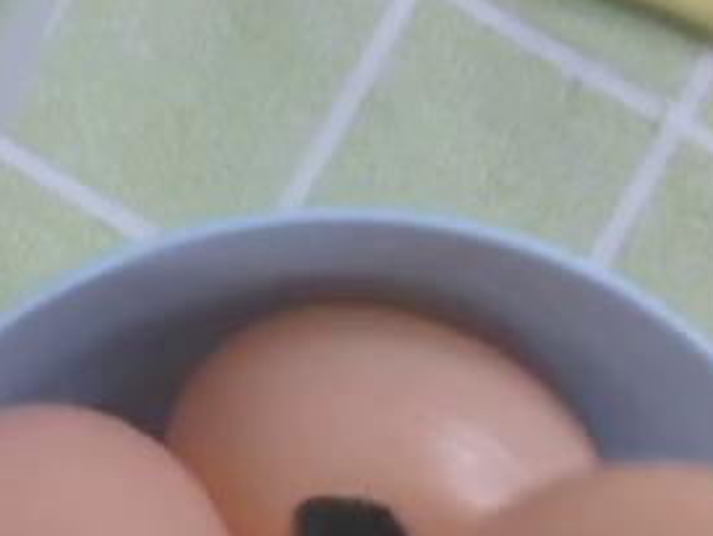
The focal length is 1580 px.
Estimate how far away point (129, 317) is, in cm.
17.5
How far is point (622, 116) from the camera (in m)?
0.221
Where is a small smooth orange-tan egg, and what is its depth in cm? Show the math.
Pixel: (374, 401)
Edge pixels: (223, 512), (506, 354)
Size in the image = √((506 - 223)² + (512 - 354)²) = 324 px
Actual size ≈ 3.7 cm
Depth = focal length × actual size / size in the image = 1580 × 3.7 / 324 = 18.0 cm
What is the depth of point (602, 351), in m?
0.176
